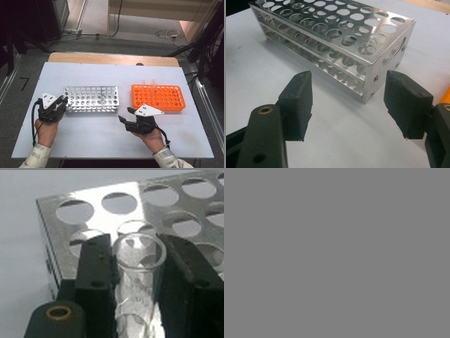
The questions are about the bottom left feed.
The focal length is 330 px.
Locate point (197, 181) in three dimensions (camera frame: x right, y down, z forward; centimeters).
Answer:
(4.9, -4.1, 18.9)

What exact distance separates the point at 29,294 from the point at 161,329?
134 mm

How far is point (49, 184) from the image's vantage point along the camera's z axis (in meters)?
0.30

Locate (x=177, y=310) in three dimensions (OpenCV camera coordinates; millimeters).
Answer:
(17, 15, 87)

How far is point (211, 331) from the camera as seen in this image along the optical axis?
3.21 inches

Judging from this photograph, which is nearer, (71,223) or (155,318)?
(155,318)

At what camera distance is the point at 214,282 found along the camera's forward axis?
8.1 centimetres

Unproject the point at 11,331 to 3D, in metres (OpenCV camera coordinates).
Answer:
(-0.062, 0.048, 0.200)

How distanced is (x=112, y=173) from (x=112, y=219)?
166 millimetres

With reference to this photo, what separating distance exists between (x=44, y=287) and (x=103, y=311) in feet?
0.49

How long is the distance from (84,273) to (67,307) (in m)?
0.01

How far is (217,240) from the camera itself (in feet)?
0.51

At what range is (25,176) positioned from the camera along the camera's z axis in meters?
0.31

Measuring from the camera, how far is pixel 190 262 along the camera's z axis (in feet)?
0.30

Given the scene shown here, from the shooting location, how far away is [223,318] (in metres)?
0.08

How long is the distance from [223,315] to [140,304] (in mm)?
29

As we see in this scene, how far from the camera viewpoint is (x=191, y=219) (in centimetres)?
16.4

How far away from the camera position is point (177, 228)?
15.9 centimetres
